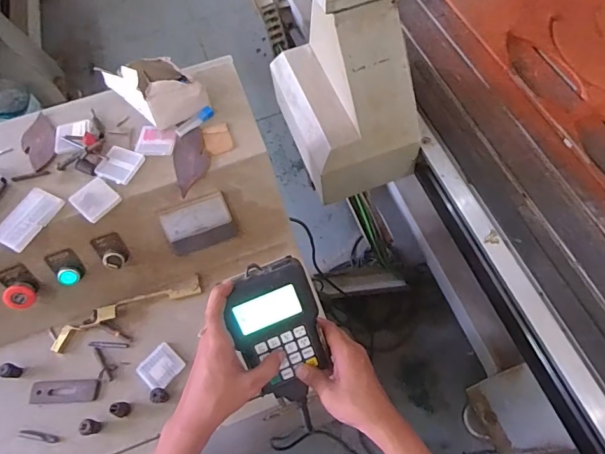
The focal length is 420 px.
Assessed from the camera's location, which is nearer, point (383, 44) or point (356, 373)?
point (356, 373)

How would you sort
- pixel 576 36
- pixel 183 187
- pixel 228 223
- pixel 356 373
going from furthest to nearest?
1. pixel 576 36
2. pixel 228 223
3. pixel 183 187
4. pixel 356 373

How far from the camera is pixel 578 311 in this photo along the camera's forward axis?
80.0 centimetres

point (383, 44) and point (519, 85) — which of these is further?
point (519, 85)

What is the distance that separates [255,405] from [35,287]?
382mm

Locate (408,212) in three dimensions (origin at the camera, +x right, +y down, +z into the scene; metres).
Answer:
(0.374, -0.051, 1.440)

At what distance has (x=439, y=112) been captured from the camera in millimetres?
1051

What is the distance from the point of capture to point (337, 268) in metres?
1.69

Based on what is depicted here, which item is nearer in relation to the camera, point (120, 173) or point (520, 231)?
point (120, 173)

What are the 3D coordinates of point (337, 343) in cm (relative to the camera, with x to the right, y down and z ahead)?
(4.2, 13.8, 50.0)

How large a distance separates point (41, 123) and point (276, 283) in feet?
1.68

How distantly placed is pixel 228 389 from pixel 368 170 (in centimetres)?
67.7

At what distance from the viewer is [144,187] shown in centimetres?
61.9

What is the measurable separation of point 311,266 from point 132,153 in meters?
0.99

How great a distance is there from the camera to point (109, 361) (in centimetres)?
65.0

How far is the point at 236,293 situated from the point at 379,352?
1.20m

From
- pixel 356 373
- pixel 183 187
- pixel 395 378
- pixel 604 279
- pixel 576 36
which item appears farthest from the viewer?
pixel 395 378

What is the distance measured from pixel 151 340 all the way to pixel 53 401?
0.507 feet

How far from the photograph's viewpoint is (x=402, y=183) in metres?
1.48

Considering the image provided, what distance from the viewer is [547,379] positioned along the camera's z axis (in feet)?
2.76

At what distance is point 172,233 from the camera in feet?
2.12

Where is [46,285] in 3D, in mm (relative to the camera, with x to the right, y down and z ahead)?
(-392, 89, 658)

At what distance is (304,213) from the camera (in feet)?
5.83
